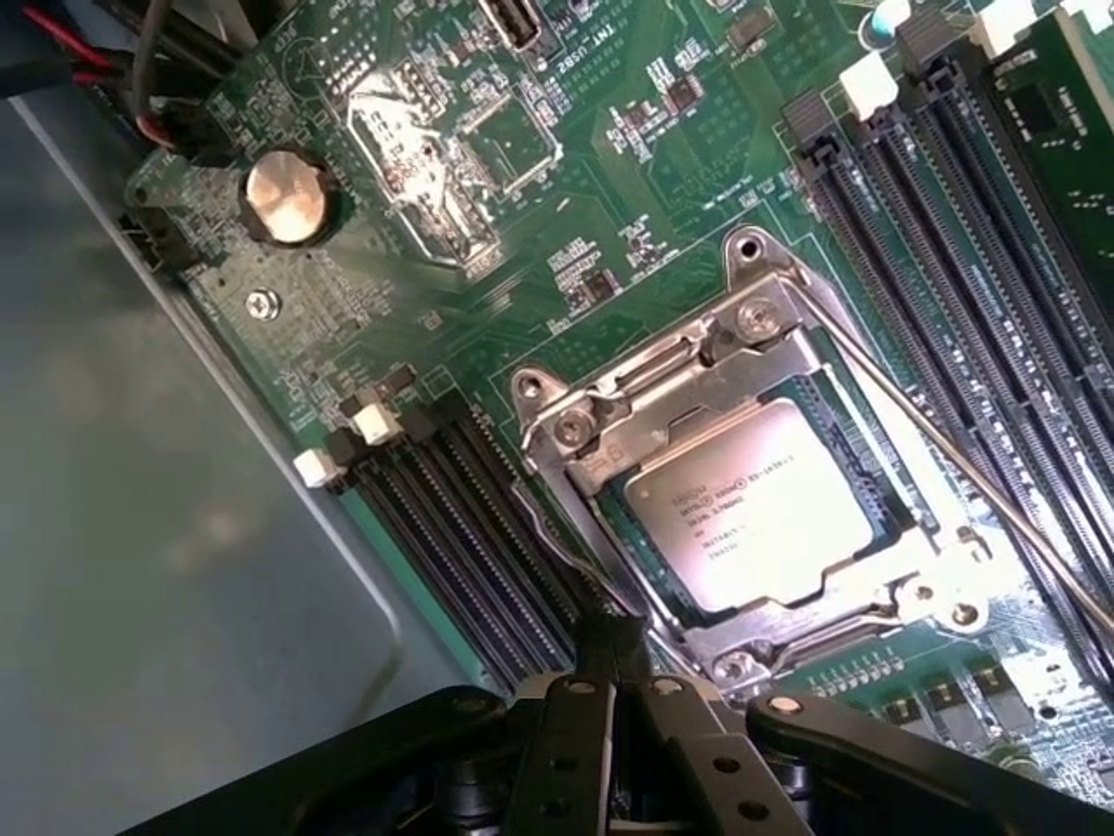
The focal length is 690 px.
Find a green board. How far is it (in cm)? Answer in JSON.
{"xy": [601, 157], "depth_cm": 14.1}
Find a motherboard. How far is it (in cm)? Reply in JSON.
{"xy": [690, 314], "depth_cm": 14.7}
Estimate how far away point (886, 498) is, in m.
0.145
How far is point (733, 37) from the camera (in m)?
0.128
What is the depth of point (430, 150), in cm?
14.8
